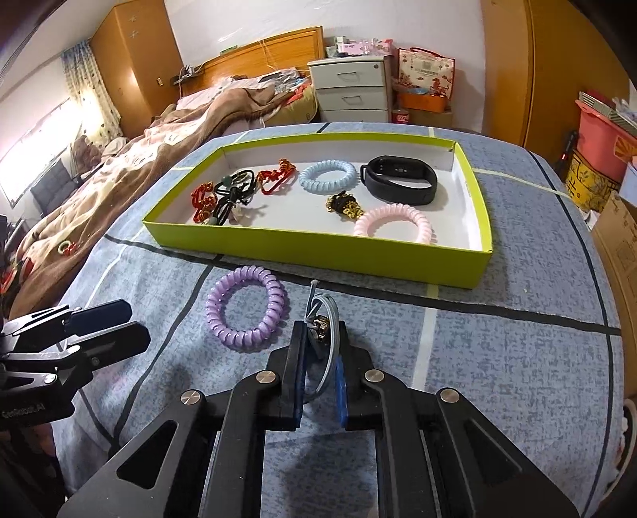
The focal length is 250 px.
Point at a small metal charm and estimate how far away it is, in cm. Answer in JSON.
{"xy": [343, 204], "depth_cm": 17.3}
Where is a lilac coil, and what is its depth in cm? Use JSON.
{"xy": [249, 340], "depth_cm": 12.7}
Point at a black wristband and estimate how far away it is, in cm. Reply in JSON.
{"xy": [381, 184], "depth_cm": 17.5}
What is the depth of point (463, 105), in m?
1.131
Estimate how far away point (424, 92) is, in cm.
106.9
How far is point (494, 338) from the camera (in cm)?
10.3
